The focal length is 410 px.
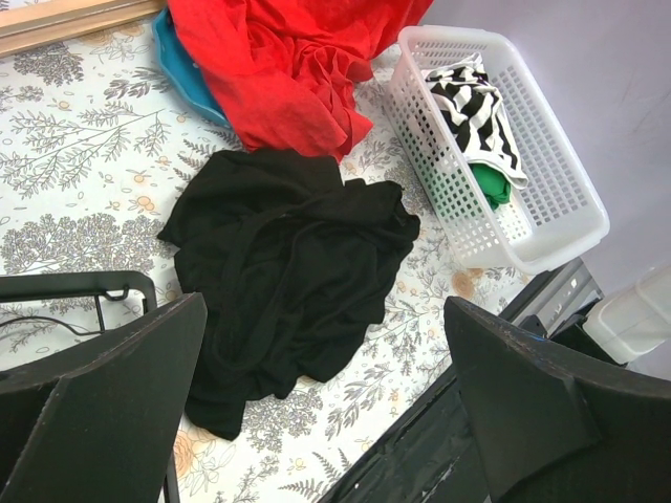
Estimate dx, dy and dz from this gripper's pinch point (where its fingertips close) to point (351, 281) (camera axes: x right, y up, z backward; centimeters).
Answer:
(2.7, -0.9, -27.4)

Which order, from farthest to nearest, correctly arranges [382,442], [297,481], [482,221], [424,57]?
[424,57] → [482,221] → [382,442] → [297,481]

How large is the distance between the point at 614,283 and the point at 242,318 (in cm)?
66.1

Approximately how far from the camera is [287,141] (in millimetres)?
454

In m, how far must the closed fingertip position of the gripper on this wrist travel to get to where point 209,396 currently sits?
0.220

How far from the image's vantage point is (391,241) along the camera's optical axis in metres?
0.454

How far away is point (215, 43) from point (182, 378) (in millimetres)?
420

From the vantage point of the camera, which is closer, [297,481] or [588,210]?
[297,481]

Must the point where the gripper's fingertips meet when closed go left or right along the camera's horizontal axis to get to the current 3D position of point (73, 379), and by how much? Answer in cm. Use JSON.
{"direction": "left", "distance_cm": 4.4}

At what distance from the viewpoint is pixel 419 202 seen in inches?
22.51

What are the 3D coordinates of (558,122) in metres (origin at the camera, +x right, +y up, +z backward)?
(0.352, 0.203, -0.619)

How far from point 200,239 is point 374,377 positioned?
0.235 m

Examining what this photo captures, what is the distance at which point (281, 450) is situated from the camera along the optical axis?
14.69 inches

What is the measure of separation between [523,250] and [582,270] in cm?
17.4

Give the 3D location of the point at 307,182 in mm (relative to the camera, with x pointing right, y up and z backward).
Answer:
(-21, 79, -447)

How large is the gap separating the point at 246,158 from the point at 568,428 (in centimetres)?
40.8

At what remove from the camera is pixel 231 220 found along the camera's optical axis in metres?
0.403

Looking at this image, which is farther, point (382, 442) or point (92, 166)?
point (382, 442)

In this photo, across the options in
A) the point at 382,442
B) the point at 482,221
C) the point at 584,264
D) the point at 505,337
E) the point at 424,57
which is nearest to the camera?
the point at 505,337

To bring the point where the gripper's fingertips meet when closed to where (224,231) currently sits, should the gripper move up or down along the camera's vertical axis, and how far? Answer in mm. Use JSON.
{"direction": "up", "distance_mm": 39}

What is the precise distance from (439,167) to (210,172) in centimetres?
28.5

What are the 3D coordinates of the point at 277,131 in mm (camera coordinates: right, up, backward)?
(-54, 133, -443)

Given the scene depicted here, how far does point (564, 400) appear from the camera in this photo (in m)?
0.074

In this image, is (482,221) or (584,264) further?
(584,264)

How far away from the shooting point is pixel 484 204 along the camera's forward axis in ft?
1.523

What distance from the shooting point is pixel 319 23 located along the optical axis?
0.538 metres

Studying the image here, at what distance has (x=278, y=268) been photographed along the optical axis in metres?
0.373
